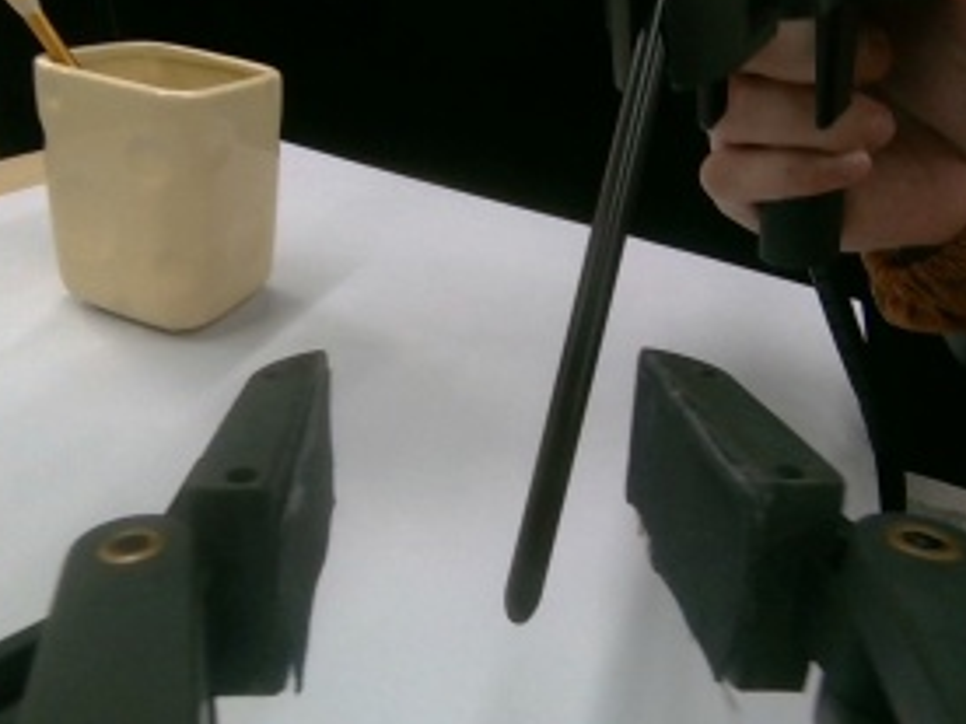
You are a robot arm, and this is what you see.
**need width of the beige square cup located at x=162, y=183
Measure in cm. Roughly is fine.**
10 centimetres

**What's the distance from my viewpoint to the wooden utensil located at x=36, y=12 in cm? Roughly is fine.**
30 centimetres

**Tell me the distance from the camera to the beige square cup located at x=162, y=183. Measure in cm. Roughly is fine.**
30 centimetres

**what's the real distance the wooden utensil located at x=36, y=12 to the beige square cup located at x=162, y=183
Measure in cm. Roughly is fine.**
8 centimetres

